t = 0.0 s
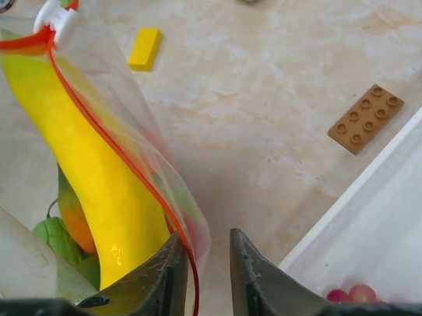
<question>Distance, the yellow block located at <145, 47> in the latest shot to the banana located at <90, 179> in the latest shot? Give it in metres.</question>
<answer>0.283</answer>
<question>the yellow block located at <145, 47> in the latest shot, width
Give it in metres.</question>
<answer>0.030</answer>
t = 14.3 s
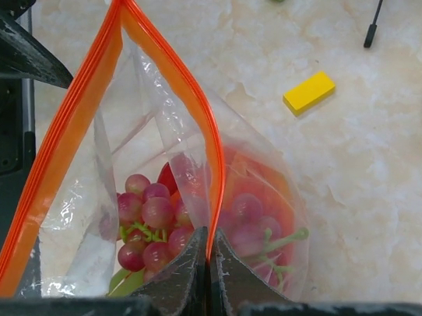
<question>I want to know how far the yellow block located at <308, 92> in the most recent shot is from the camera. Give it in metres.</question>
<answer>0.352</answer>
